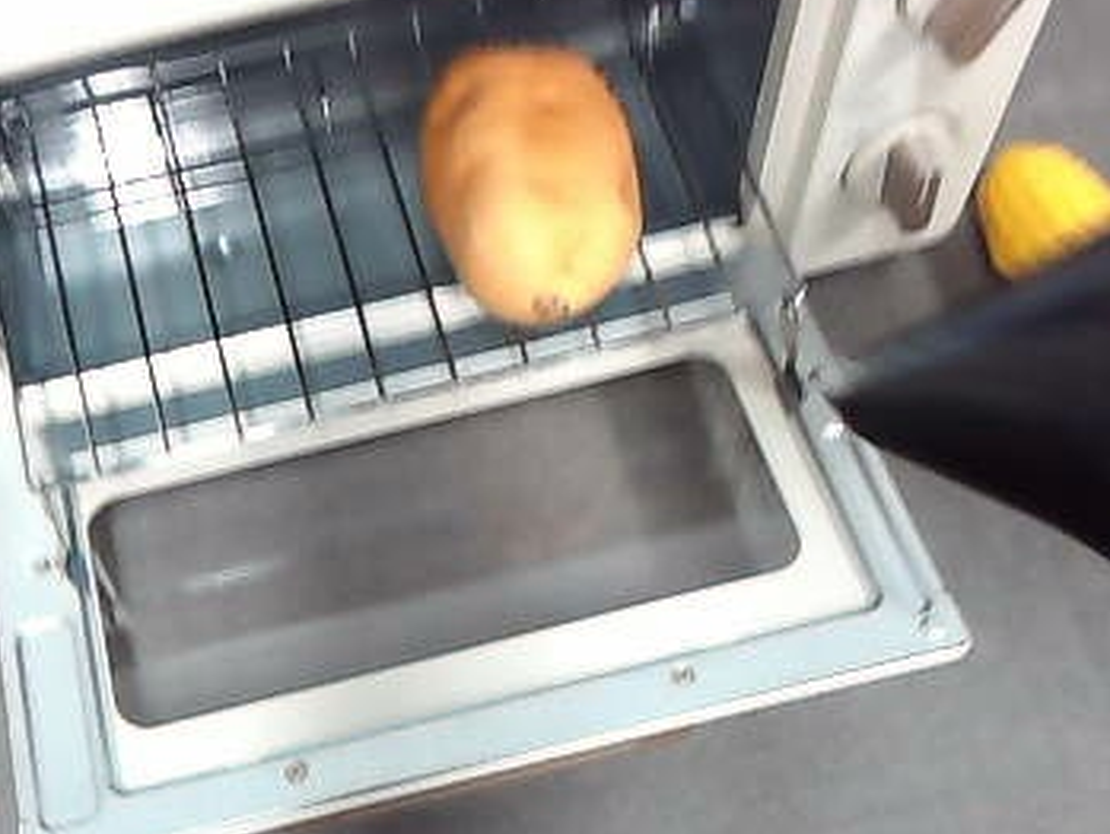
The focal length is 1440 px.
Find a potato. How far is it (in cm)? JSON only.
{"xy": [529, 179], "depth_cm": 40.7}
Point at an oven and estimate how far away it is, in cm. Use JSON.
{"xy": [345, 539], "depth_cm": 51.6}
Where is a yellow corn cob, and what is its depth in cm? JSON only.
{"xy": [1044, 198], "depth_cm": 51.1}
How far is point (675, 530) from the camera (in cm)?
50.6
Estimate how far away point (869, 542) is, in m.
0.449
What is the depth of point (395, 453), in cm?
52.9
